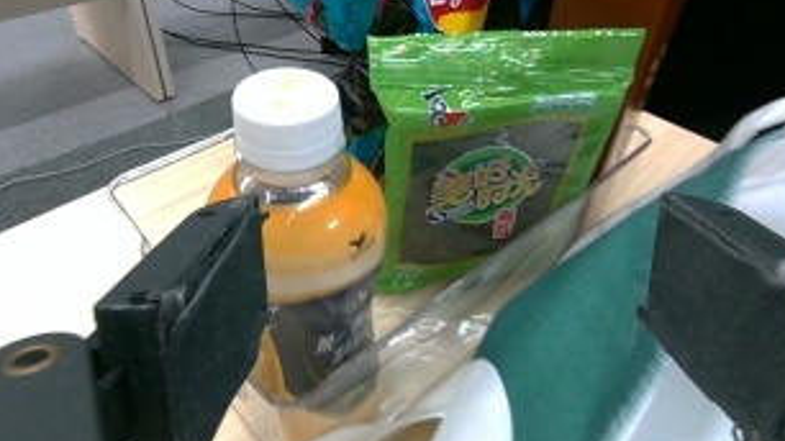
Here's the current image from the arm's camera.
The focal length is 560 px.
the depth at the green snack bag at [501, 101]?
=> about 23.0 cm
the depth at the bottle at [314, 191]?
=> about 16.2 cm
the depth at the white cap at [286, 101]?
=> about 15.3 cm
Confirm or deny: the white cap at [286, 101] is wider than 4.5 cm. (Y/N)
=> N
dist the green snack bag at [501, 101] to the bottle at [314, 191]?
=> about 10.1 cm
